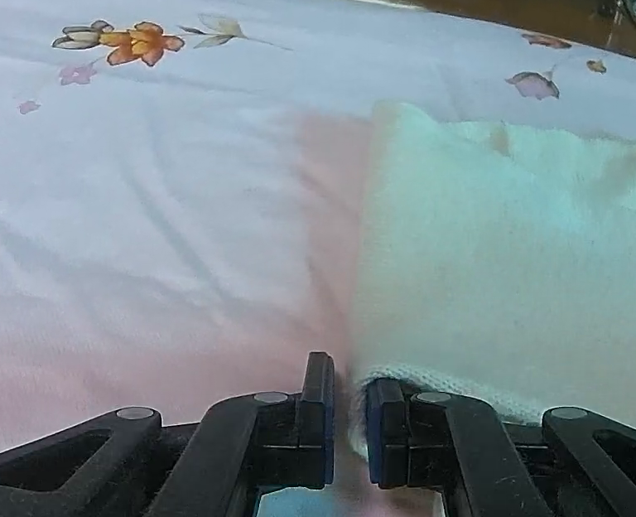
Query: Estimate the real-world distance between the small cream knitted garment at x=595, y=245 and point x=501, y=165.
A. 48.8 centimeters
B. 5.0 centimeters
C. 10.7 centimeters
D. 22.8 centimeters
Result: B
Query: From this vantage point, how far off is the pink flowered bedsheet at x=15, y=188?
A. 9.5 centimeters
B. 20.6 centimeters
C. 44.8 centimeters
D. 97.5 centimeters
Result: B
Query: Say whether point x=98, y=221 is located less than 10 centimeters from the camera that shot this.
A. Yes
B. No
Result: B
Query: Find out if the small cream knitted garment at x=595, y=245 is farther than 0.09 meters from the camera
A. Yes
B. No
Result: A
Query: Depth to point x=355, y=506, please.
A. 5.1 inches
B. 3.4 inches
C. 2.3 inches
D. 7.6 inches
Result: A
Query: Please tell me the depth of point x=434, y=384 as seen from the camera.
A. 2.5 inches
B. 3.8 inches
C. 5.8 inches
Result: C
